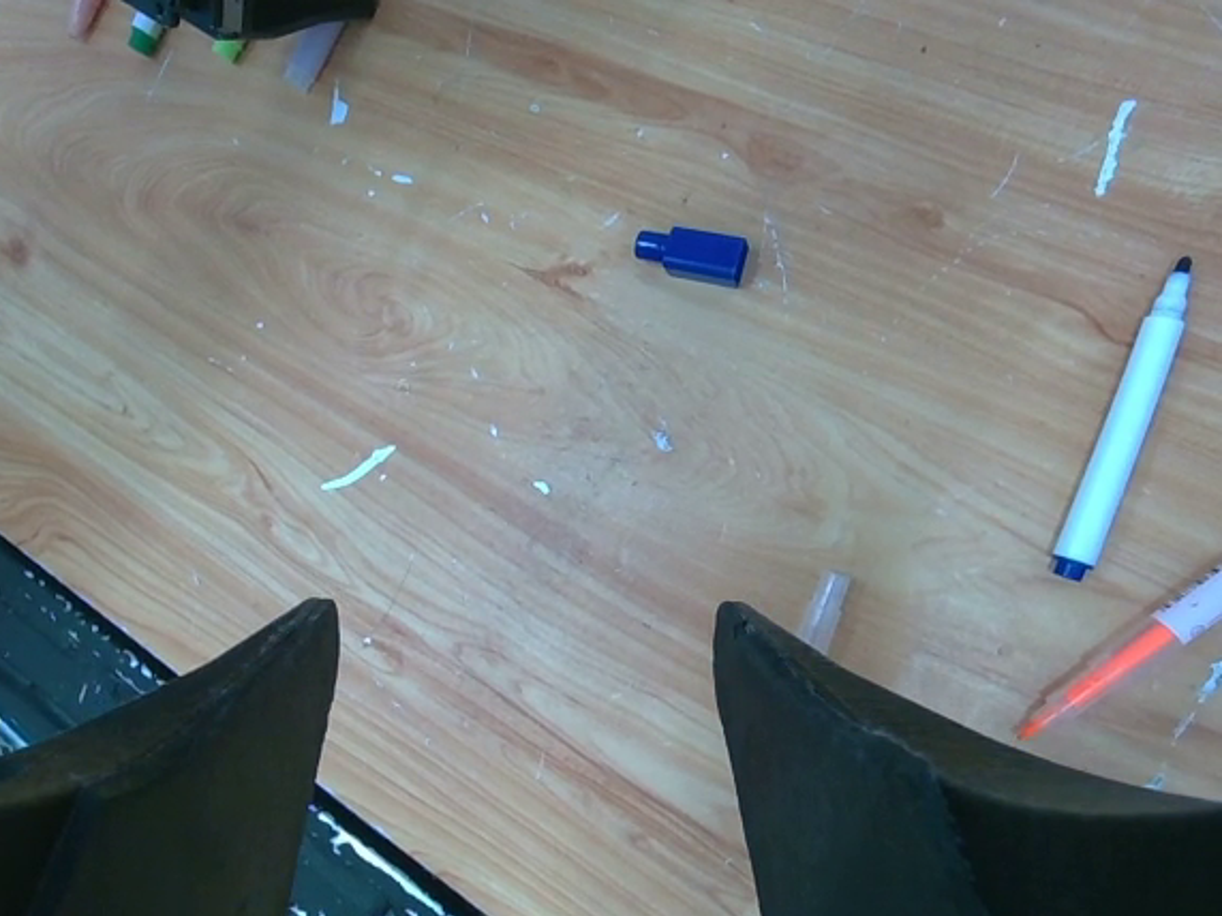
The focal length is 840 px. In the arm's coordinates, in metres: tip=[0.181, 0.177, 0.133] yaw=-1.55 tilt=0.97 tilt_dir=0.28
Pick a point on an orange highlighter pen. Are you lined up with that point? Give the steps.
Orange highlighter pen: pixel (1195, 611)
Spot straight below the gripper: (645, 591)
Offset right in the image ≈ 0.142 m
Offset up in the image ≈ -0.002 m
Image right, in the arm's axes = (cos(yaw), sin(yaw)) = (cos(-1.55), sin(-1.55)) = (0.021, -1.000)
Image up, in the arm's axes = (-sin(yaw), cos(yaw)) = (1.000, 0.021)
Move = offset right × image right + offset up × image up = 0.142 × (0.021, -1.000) + (-0.002) × (1.000, 0.021) = (0.001, -0.142) m
New position = tip + move = (0.181, 0.177) + (0.001, -0.142) = (0.182, 0.035) m
Distance to move = √(0.001² + (-0.142)²) = 0.142 m
Lined up (within 0.02 m)? 0.142 ≥ 0.02, so no
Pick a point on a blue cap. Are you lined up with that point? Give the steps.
Blue cap: pixel (696, 255)
Spot straight below the gripper: (645, 591)
Offset right in the image ≈ 0.019 m
Offset up in the image ≈ 0.102 m
Image right, in the arm's axes = (cos(yaw), sin(yaw)) = (cos(-1.55), sin(-1.55)) = (0.021, -1.000)
Image up, in the arm's axes = (-sin(yaw), cos(yaw)) = (1.000, 0.021)
Move = offset right × image right + offset up × image up = 0.019 × (0.021, -1.000) + 0.102 × (1.000, 0.021) = (0.102, -0.017) m
New position = tip + move = (0.181, 0.177) + (0.102, -0.017) = (0.283, 0.160) m
Distance to move = √(0.102² + (-0.017)²) = 0.103 m
Lined up (within 0.02 m)? 0.103 ≥ 0.02, so no
